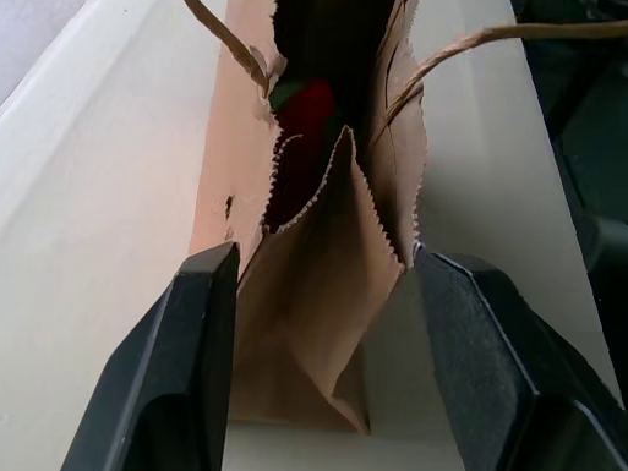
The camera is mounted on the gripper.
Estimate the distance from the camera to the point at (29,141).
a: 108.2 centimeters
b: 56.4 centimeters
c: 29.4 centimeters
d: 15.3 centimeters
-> c
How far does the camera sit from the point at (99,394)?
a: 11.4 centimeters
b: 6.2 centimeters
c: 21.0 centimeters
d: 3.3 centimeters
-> b
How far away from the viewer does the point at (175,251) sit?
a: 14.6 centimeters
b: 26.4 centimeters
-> b
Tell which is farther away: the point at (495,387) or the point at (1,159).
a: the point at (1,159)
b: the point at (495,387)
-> a
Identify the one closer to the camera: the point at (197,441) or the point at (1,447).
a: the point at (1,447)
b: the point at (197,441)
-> b
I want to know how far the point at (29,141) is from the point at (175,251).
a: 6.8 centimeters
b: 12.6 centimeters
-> b
